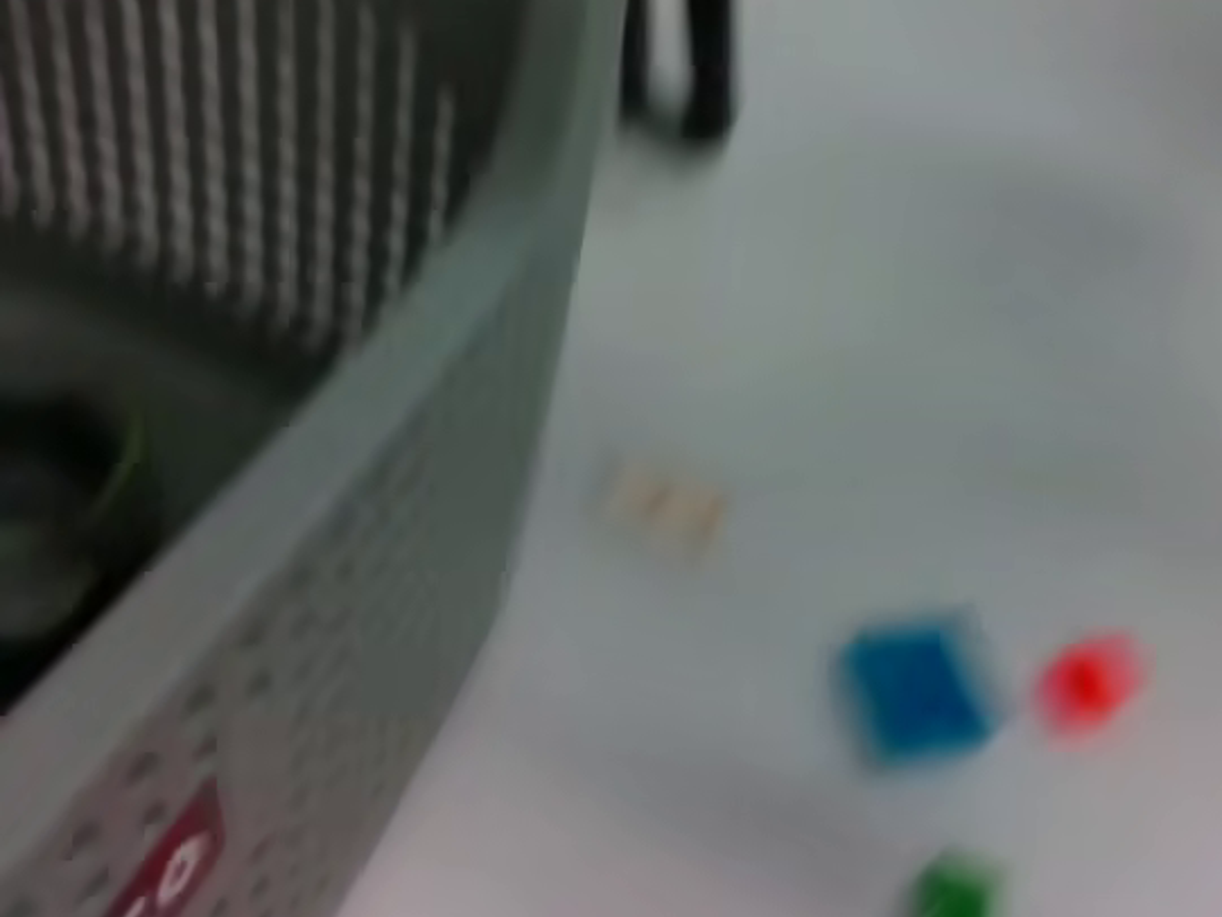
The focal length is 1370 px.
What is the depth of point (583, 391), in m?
0.417
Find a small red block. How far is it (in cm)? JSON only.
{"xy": [1085, 683], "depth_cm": 37.1}
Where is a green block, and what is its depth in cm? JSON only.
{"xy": [954, 900], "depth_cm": 31.4}
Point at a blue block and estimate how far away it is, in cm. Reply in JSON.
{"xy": [915, 692], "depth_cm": 35.3}
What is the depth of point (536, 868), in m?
0.307
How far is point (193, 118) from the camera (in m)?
0.328
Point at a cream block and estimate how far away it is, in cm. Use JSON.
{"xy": [667, 504], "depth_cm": 38.5}
